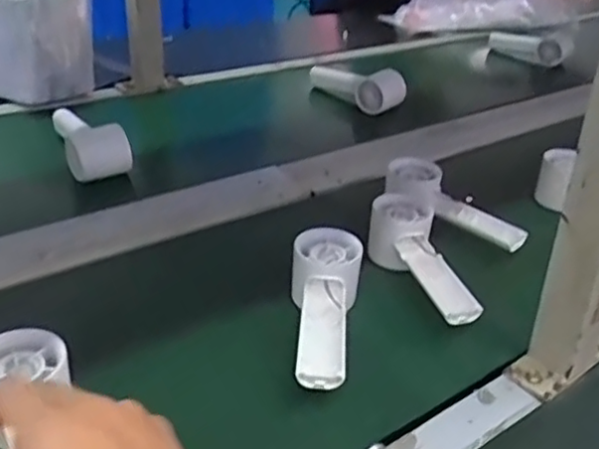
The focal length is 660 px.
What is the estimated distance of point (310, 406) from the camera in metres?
0.54

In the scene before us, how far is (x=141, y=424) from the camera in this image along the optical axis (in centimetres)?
31.3

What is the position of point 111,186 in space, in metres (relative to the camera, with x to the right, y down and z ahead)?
(-0.218, -0.044, 0.772)

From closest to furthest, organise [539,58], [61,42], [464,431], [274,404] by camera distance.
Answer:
[464,431] < [274,404] < [61,42] < [539,58]

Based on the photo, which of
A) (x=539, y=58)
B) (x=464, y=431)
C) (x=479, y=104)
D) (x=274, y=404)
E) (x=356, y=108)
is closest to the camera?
(x=464, y=431)

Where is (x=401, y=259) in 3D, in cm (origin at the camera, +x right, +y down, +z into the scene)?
(9.3, 3.2, 59.5)

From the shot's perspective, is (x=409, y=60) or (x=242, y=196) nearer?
(x=242, y=196)

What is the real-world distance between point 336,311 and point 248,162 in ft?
2.16

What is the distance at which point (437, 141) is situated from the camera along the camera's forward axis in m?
0.86

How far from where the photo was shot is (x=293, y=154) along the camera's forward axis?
1.11 metres

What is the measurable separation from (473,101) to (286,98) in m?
0.63

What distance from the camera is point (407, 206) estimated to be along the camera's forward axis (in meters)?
0.64

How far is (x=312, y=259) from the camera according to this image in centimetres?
54.7

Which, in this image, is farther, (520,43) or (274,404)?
(520,43)

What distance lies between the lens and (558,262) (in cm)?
47.0

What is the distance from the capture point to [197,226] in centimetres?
68.0

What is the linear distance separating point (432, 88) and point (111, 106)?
0.93 m

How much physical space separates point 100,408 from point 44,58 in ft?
2.29

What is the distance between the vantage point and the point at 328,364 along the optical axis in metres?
0.47

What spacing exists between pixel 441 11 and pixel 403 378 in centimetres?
117.3

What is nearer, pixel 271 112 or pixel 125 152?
pixel 125 152

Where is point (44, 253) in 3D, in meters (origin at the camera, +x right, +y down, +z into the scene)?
(-0.234, 0.027, 0.611)

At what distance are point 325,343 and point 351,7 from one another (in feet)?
4.93
